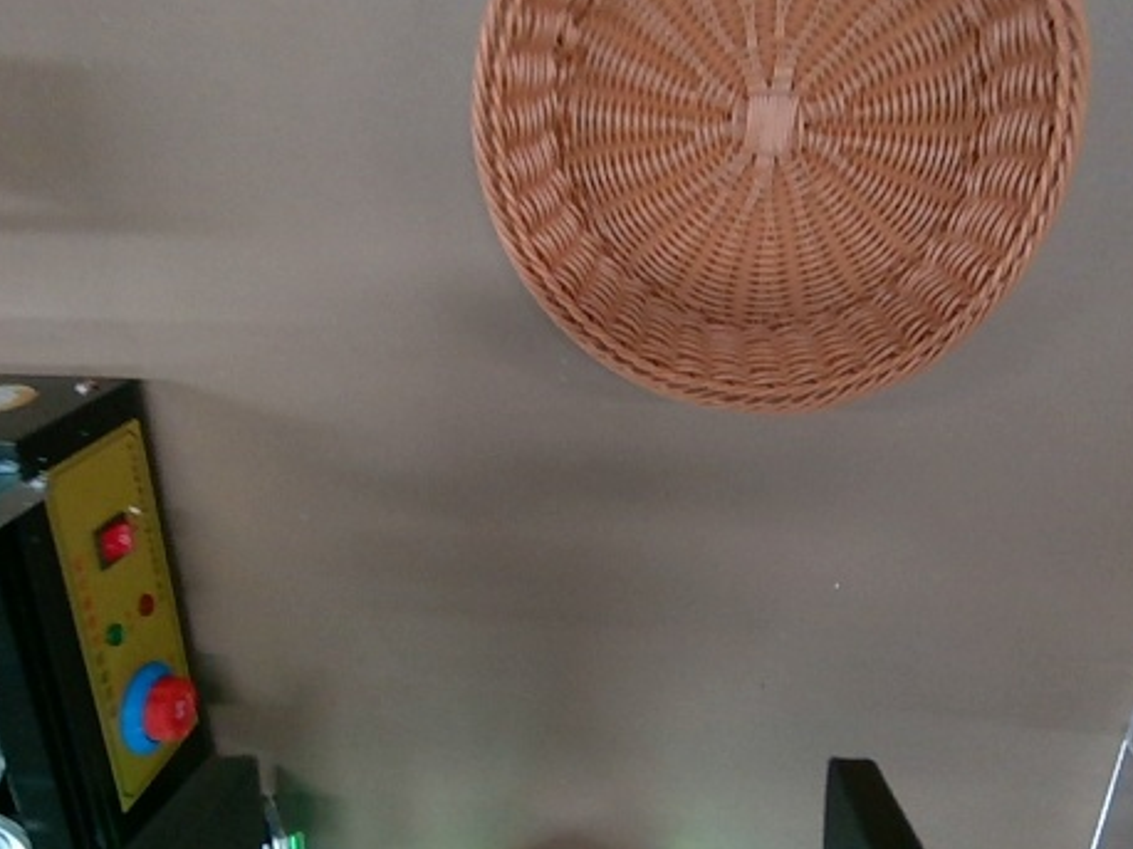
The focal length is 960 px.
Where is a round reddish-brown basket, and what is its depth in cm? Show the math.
Position in the image: (782, 92)
Endpoints: (476, 134), (1077, 134)
Size in pixels = 1077 − 476 = 601 px
Actual size ≈ 28.8 cm
Depth = focal length × actual size ÷ size in pixels = 960 × 28.8 ÷ 601 = 46.0 cm
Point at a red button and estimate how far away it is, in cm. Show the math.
Position in the image: (174, 699)
Endpoints: (170, 676), (170, 741)
Size in pixels = 741 − 676 = 65 px
Actual size ≈ 4.2 cm
Depth = focal length × actual size ÷ size in pixels = 960 × 4.2 ÷ 65 = 62.0 cm
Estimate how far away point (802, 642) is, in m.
0.63
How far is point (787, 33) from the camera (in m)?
0.49
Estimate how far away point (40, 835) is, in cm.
57.3
